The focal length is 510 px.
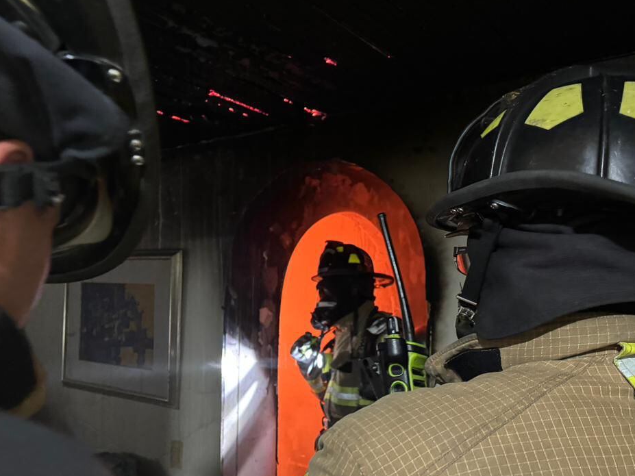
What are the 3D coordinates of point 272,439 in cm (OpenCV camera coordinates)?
(-17, 77, 191)

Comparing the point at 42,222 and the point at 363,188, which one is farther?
the point at 363,188

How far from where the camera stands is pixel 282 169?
190 cm

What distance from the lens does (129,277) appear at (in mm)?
1898

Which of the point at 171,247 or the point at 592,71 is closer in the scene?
the point at 592,71

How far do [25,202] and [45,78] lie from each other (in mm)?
82

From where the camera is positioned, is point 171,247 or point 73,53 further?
point 171,247

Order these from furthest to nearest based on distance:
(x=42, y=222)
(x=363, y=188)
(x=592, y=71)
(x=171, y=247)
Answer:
(x=171, y=247) → (x=363, y=188) → (x=592, y=71) → (x=42, y=222)

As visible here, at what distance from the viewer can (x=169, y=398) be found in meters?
1.97

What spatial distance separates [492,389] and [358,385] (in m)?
1.15

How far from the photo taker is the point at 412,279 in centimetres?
154

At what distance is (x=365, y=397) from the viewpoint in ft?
5.46

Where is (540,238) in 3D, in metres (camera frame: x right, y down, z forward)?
(0.29, 0.00, 0.68)

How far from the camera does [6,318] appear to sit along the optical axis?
0.27 m

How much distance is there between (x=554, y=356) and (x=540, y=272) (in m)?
0.10

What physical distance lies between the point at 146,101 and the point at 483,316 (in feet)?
1.72

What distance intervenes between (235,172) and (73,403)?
3.56ft

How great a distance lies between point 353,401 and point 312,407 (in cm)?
30

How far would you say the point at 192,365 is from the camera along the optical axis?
2002mm

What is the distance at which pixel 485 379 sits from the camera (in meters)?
0.61

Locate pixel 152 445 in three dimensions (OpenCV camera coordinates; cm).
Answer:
(-65, 82, 192)

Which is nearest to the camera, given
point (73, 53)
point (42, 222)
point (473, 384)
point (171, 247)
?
point (42, 222)

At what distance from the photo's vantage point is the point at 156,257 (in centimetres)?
204
